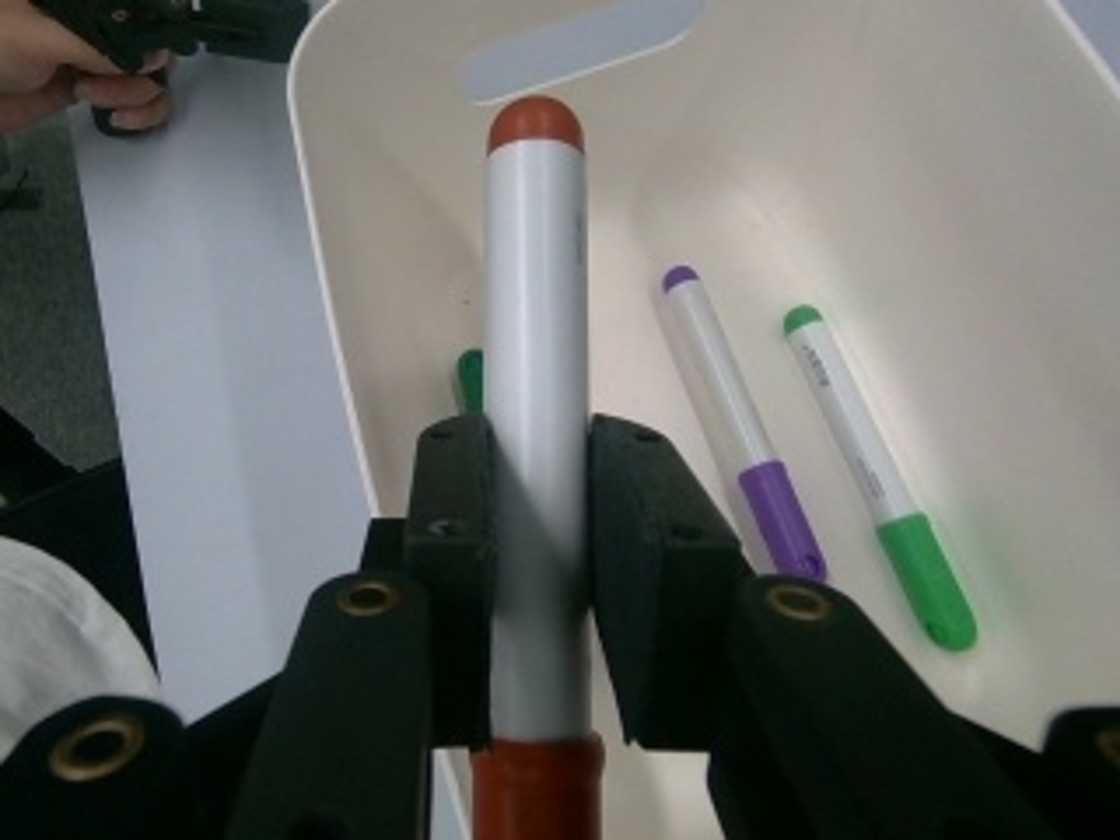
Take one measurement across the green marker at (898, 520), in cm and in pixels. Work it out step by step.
Real size ~ 13.1 cm
Opposite edges: (799, 310), (959, 648)
Apparent size = sqrt((959 - 799)**2 + (648 - 310)**2) = 374 px
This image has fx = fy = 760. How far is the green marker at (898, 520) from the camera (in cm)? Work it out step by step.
Distance = focal length * real size / apparent size = 760 * 13.1 / 374 = 26.6 cm
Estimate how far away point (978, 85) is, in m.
0.211
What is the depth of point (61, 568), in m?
0.418
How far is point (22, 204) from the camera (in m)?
1.288
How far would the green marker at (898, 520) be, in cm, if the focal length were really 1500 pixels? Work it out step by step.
Distance = focal length * real size / apparent size = 1500 * 13.1 / 374 = 52.5 cm
